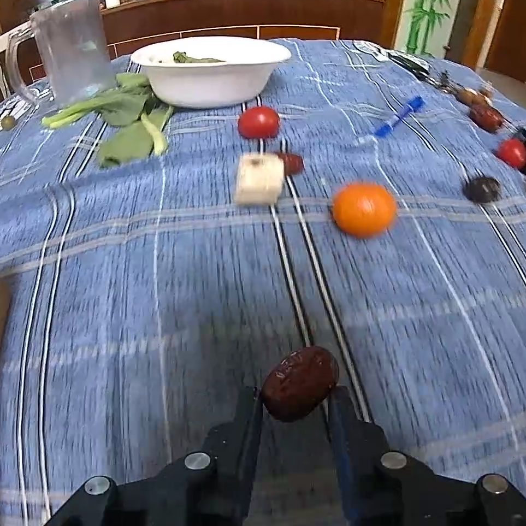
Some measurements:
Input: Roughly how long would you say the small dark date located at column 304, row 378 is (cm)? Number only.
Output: 3.1
